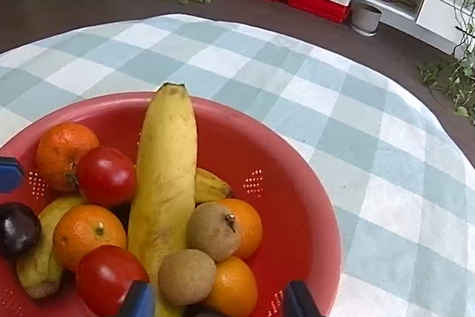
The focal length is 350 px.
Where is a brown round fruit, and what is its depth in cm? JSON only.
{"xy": [214, 233], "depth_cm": 16.0}
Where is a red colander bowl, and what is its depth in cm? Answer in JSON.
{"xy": [264, 171], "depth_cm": 20.2}
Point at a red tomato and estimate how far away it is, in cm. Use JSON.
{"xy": [106, 271], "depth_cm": 14.1}
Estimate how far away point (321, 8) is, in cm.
165.3
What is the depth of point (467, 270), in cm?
21.5
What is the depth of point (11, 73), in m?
0.314
